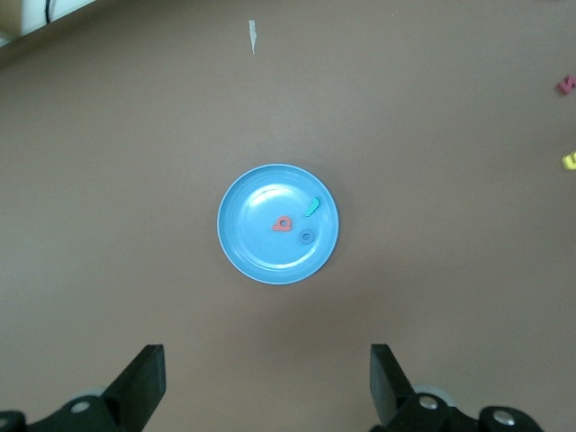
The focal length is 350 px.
What's the actual width across the blue plate? Use meters. Tell me briefly.
The span of the blue plate from edge to edge is 0.198 meters.

From where this photo was taken, how far away is the blue plate? Use meters. Tell me briefly.
In camera coordinates, the blue plate has a depth of 0.587 meters.

